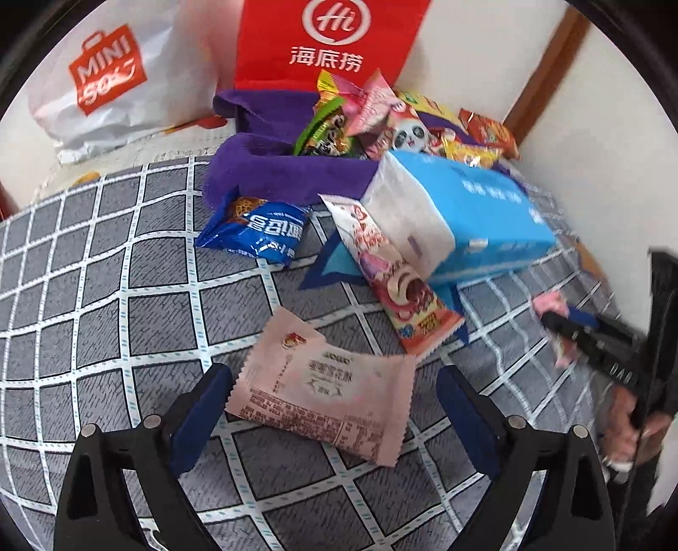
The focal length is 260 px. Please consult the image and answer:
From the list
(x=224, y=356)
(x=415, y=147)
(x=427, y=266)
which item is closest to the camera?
(x=224, y=356)

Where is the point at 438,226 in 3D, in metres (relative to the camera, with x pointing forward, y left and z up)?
(0.124, -0.054, 0.036)

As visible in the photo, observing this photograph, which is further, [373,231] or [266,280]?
[373,231]

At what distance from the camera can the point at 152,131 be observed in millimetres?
208

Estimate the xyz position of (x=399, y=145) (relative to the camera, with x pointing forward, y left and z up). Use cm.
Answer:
(18.1, -5.2, 12.1)

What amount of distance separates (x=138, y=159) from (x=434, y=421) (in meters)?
0.325

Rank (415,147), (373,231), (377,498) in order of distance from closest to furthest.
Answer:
(377,498) < (373,231) < (415,147)

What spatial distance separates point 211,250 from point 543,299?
0.275 m

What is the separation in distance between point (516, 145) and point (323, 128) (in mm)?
685

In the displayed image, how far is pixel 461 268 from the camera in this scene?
14.8cm

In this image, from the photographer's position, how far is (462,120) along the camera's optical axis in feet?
1.488

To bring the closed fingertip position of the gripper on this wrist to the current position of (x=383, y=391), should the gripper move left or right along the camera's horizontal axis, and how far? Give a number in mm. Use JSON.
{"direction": "right", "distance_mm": 21}

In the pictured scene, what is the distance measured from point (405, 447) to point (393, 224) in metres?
0.131

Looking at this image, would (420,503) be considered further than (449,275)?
No

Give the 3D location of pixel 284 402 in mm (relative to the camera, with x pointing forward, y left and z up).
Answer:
(101, 21, -45)

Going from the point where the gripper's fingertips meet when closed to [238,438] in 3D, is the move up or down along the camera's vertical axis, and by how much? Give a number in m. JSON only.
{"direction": "down", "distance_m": 0.027}

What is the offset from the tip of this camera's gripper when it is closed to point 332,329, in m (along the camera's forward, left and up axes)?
(0.005, 0.001, 0.017)

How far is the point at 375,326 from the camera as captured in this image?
142 mm

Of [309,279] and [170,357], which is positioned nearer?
[170,357]

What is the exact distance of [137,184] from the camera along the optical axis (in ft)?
0.485

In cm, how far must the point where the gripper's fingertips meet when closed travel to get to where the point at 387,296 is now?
4.6

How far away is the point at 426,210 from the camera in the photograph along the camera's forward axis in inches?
5.15

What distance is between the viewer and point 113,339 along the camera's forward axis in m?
0.097

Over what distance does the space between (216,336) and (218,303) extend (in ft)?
0.062

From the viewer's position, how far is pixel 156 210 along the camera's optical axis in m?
0.143

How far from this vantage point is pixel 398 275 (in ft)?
0.465

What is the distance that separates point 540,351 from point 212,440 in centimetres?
23.3
